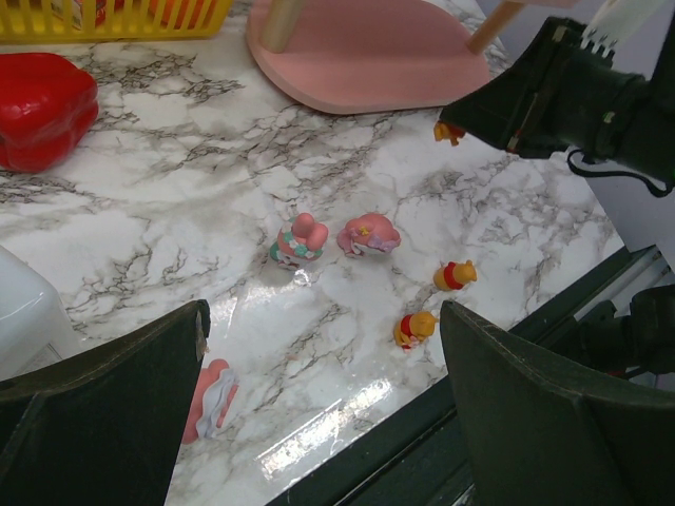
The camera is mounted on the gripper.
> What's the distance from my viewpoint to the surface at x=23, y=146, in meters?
0.289 meters
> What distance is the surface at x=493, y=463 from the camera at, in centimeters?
9.9 centimeters
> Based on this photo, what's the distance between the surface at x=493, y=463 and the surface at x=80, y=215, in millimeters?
348 millimeters
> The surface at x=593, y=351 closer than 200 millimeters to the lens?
No
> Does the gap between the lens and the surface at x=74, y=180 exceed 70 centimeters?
No
